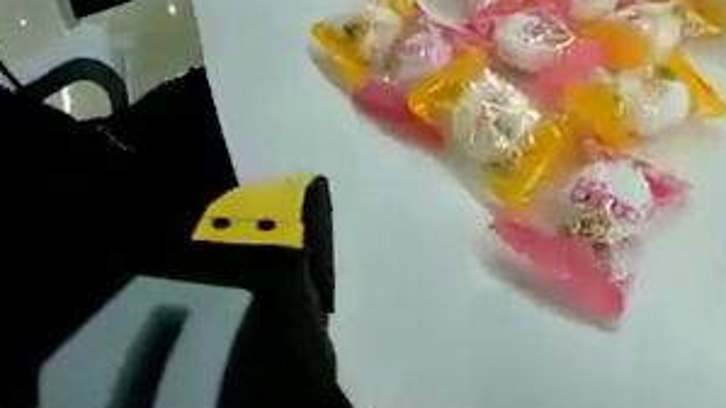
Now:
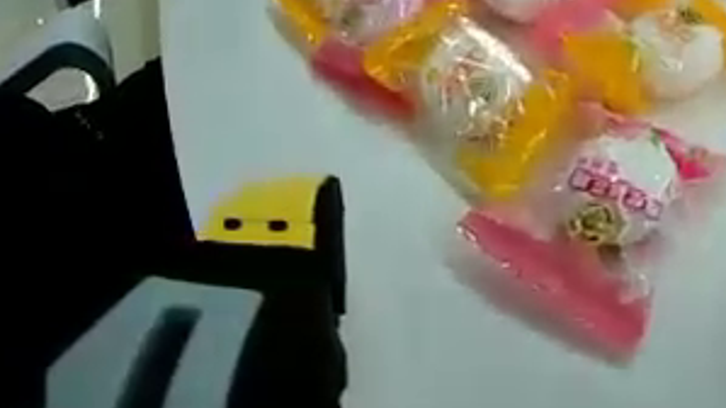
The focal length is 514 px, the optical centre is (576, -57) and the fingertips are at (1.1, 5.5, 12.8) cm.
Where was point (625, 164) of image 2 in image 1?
[612, 184]
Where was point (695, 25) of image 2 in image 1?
[668, 80]
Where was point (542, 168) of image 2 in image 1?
[549, 186]
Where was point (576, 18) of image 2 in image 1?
[574, 71]
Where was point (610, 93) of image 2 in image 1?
[600, 131]
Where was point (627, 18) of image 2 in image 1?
[614, 72]
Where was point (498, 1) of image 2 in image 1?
[512, 56]
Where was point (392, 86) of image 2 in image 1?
[430, 120]
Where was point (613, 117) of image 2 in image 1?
[603, 150]
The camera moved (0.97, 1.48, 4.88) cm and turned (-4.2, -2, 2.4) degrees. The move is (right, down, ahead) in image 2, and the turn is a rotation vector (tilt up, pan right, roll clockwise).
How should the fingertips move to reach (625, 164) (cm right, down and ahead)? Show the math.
Same point in image 1: (612, 184)
Lens distortion: too large to triangulate
Depth ≈ 12.5 cm
Right of the camera ≈ 1.3 cm
Down from the camera ≈ 5.8 cm
Offset = (right, down, depth) − fingertips = (1.3, 5.8, 12.5) − (1.1, 5.5, 12.8) = (0.2, 0.3, -0.3) cm
Between the fingers? yes
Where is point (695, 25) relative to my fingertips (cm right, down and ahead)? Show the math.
Same point in image 1: (668, 80)
Lens distortion: too large to triangulate
Depth ≈ 17.6 cm
Right of the camera ≈ 4.2 cm
Down from the camera ≈ 2.9 cm
Offset = (right, down, depth) − fingertips = (4.2, 2.9, 17.6) − (1.1, 5.5, 12.8) = (3.1, -2.6, 4.8) cm
Between the fingers? no
